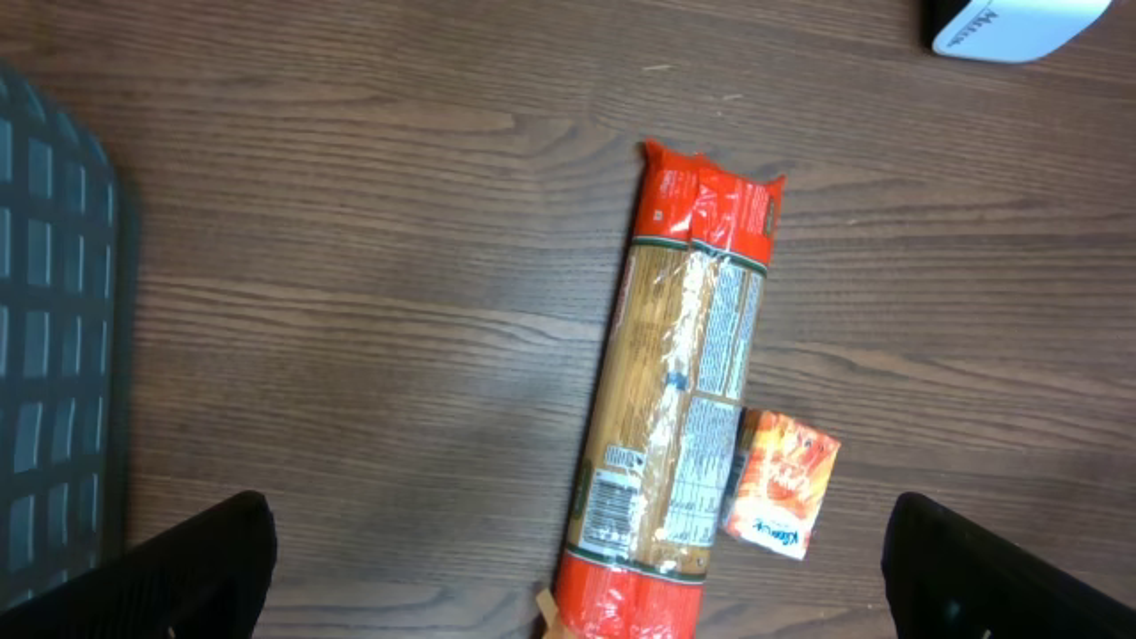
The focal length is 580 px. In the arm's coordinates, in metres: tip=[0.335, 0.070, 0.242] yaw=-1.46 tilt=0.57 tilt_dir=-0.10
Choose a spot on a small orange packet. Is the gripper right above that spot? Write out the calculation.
Small orange packet: at (787, 453)
Where the gripper would land: (512, 420)
Error right in the picture ≈ 0.157 m
Error up in the picture ≈ -0.016 m
Picture right, in the arm's axes = (cos(yaw), sin(yaw)) = (cos(-1.46), sin(-1.46)) = (0.111, -0.994)
Picture up, in the arm's axes = (-sin(yaw), cos(yaw)) = (0.994, 0.111)
Move = error right × picture right + error up × picture up = 0.157 × (0.111, -0.994) + (-0.016) × (0.994, 0.111) = (0.002, -0.158) m
Goal = tip + move = (0.335, 0.070) + (0.002, -0.158) = (0.337, -0.088) m
Distance to move = √(0.002² + (-0.158)²) = 0.158 m
Lined up (within 0.02 m)? 0.158 ≥ 0.02, so no
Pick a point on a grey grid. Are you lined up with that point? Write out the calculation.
Grey grid: at (57, 176)
Where the gripper would land: (512, 420)
Error right in the picture ≈ -0.199 m
Error up in the picture ≈ 0.108 m
Picture right, in the arm's axes = (cos(yaw), sin(yaw)) = (cos(-1.46), sin(-1.46)) = (0.111, -0.994)
Picture up, in the arm's axes = (-sin(yaw), cos(yaw)) = (0.994, 0.111)
Move = error right × picture right + error up × picture up = -0.199 × (0.111, -0.994) + 0.108 × (0.994, 0.111) = (0.085, 0.210) m
Goal = tip + move = (0.335, 0.070) + (0.085, 0.210) = (0.420, 0.280) m
Distance to move = √(0.085² + 0.210²) = 0.227 m
Lined up (within 0.02 m)? 0.227 ≥ 0.02, so no
